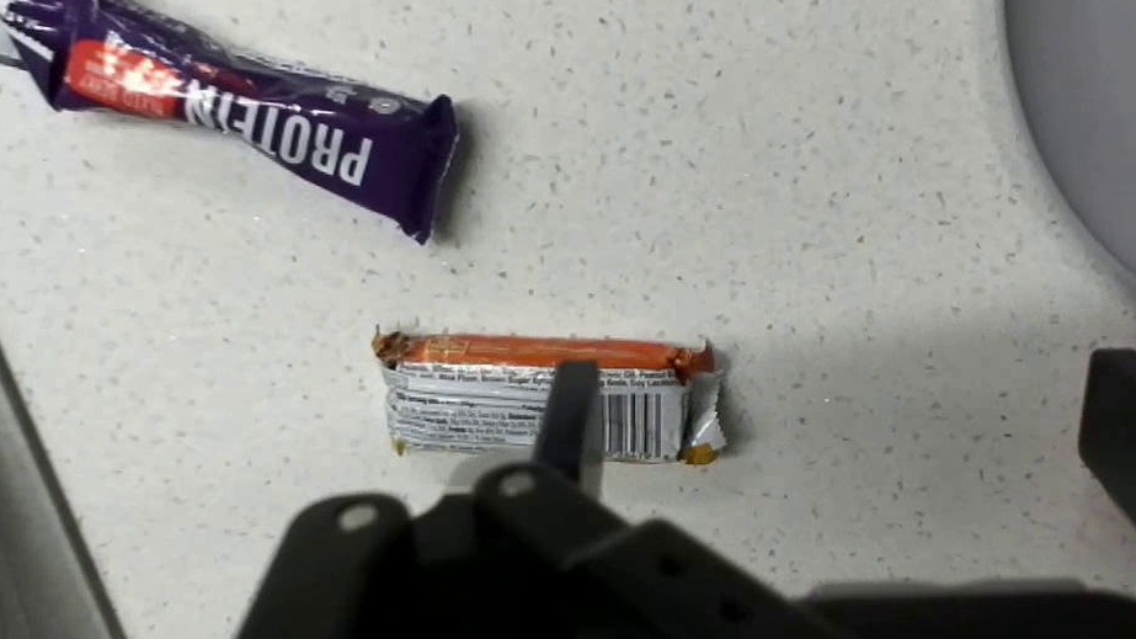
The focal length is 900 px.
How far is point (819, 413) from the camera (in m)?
0.33
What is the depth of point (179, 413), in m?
0.34
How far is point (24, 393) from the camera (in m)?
0.34
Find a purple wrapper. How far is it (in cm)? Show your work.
Pixel: (116, 57)
Edge pixels: (2, 8), (443, 175)
Apparent size = sqrt((443 - 2)^2 + (175 - 8)^2) = 472 px
Physical size ≈ 14.2 cm
Distance = focal length * physical size / apparent size = 900 * 14.2 / 472 = 27.1 cm
